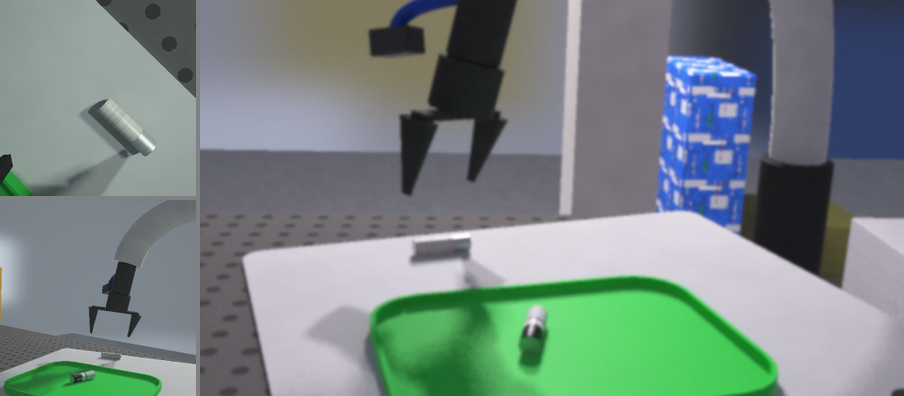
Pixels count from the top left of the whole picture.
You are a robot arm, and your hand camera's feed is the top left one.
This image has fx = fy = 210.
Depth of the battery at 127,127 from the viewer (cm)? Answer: approx. 15.4 cm
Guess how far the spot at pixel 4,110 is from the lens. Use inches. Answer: approx. 7.4 in
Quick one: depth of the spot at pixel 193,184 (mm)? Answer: approx. 165 mm
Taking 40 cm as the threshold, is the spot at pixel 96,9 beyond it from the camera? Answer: no
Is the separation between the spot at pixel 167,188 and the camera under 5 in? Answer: no
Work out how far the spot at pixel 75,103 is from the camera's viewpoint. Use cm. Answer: approx. 17.4 cm
